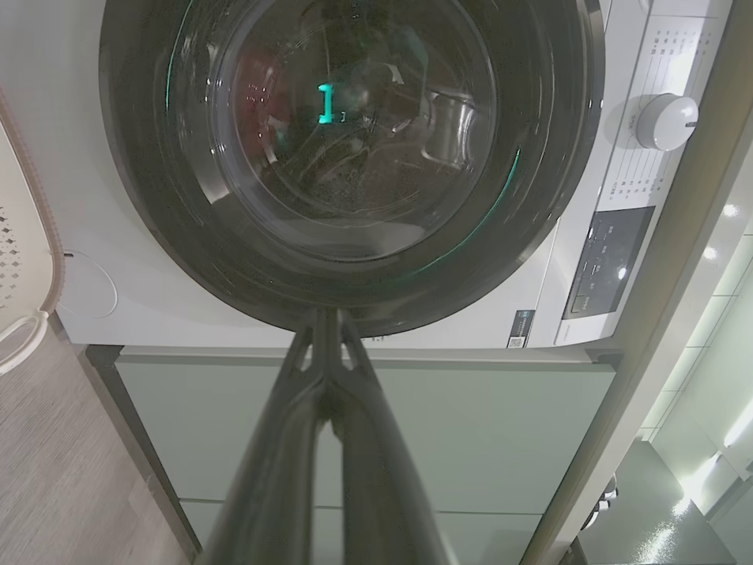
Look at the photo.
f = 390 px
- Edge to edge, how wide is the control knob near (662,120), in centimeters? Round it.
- 6 centimeters
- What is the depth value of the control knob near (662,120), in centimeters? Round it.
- 38 centimeters
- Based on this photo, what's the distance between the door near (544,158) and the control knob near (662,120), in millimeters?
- 124 millimeters
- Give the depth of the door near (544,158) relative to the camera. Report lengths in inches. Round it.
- 15 inches
